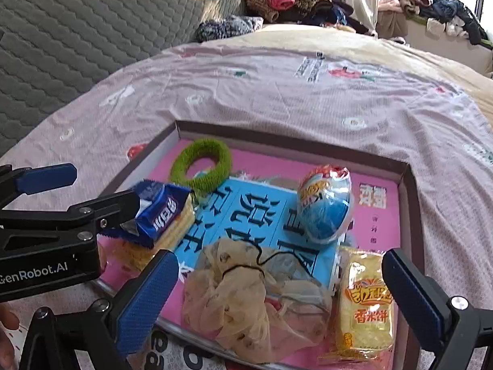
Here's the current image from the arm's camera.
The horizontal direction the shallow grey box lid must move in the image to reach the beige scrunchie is left.
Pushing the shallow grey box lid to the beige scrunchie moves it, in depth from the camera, closer
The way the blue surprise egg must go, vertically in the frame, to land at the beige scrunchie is down.
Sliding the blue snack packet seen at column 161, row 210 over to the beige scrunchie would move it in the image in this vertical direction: down.
